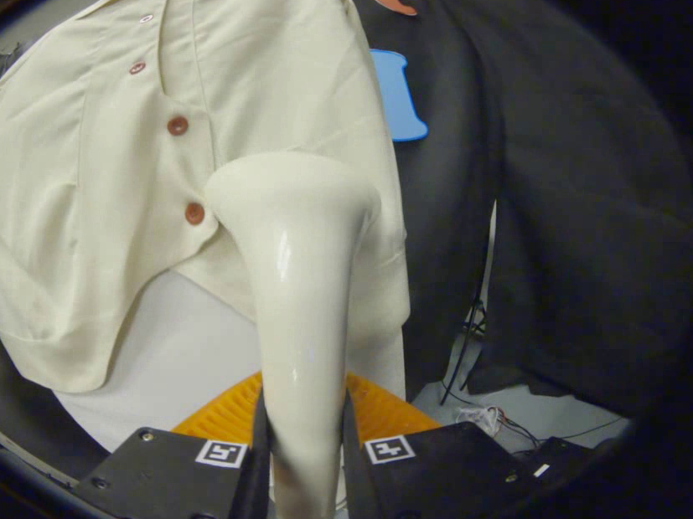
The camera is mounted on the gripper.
Is it the case that the garment steamer near (297, 282) lies farther from the camera than point (479, 364)? Answer yes or no. -> no
Please determine whether the hanging shirt near (100, 156) is closer to the camera than point (482, 191). Answer yes or no. -> yes
how far away is point (105, 212) from the camera in this shot
Use centimeters. -> 13 centimetres
Camera distance of point (230, 437), in centimeters? -> 7 centimetres
Which one is closer to the lens, point (165, 292) or point (478, 271), in this image? -> point (165, 292)
